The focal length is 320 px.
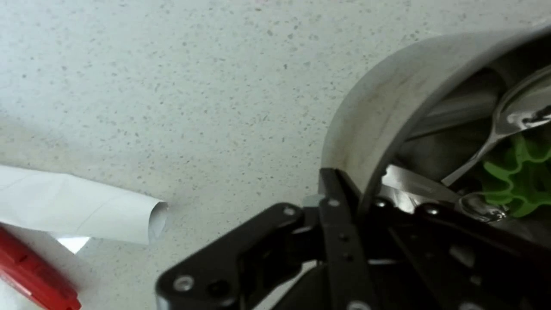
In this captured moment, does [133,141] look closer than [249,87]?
No

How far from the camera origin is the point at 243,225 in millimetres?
111

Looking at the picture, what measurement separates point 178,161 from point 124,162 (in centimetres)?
5.5

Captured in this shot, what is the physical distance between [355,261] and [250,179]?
219 millimetres

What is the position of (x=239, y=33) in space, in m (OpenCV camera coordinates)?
(-0.030, -0.095, 0.245)

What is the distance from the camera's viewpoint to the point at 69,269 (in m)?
0.38

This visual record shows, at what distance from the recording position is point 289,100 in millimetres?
264

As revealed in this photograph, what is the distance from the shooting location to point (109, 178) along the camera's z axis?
12.42 inches

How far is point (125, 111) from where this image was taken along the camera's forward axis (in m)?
0.28

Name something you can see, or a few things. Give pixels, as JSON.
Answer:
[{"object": "pot", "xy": [381, 101]}]

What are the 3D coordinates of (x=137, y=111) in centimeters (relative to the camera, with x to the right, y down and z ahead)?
(-12.4, -4.0, 28.1)

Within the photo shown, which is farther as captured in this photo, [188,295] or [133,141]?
[133,141]

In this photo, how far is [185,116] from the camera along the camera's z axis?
27.9 centimetres

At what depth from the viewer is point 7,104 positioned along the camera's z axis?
292 millimetres

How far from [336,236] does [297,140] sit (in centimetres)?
18.4

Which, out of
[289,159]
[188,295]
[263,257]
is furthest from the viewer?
[289,159]

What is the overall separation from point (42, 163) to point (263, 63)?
9.69 inches

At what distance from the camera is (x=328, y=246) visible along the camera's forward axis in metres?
0.09
